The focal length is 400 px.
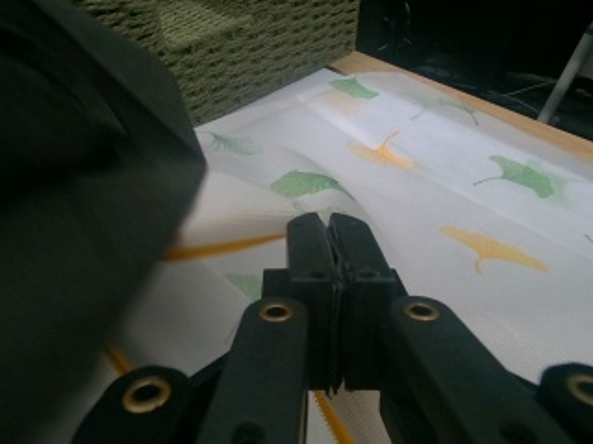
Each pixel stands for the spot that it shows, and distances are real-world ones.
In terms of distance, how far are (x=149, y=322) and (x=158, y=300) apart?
0.041 feet

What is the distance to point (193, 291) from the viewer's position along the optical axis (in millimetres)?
221

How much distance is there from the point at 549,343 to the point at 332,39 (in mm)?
330

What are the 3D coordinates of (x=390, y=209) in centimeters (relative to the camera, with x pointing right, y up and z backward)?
(6.6, 0.9, -28.7)

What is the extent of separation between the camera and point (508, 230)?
0.279m

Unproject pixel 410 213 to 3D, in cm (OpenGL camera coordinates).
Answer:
(8.0, 0.6, -28.5)

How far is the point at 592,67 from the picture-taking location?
131.1 centimetres

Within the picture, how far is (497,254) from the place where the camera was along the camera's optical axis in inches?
10.39

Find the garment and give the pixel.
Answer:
(10, 185)

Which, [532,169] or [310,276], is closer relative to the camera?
[310,276]

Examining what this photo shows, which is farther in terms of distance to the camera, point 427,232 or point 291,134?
point 291,134

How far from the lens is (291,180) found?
0.301m

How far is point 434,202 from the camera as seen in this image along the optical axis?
0.963 ft

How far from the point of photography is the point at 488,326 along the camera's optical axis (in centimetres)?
22.7

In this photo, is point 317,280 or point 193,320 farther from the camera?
point 193,320

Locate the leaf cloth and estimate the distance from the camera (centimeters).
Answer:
[499,213], 28.9 centimeters

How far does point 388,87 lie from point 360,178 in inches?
5.53

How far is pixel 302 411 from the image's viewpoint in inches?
2.16

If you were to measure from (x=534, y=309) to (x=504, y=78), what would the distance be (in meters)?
1.624
